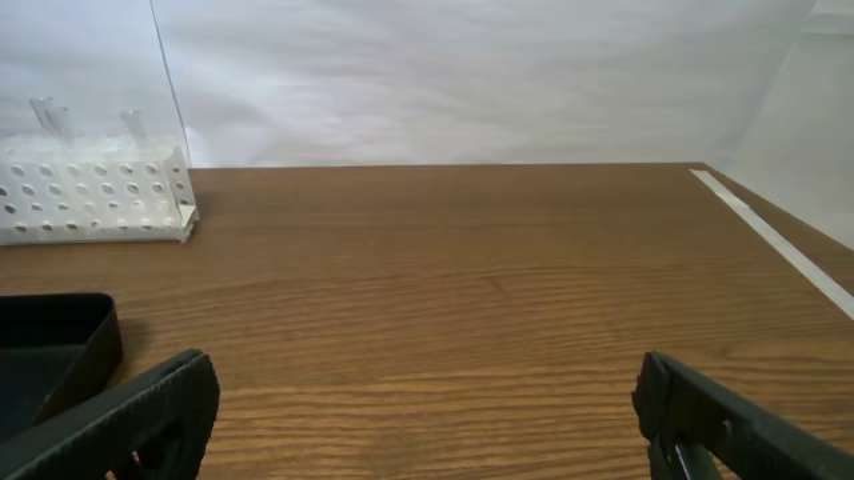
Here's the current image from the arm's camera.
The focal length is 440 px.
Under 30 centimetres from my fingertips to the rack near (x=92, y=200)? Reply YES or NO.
NO

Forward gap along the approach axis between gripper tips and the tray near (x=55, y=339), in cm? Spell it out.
seventeen centimetres

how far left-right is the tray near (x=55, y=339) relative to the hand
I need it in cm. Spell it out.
left: twenty-seven centimetres

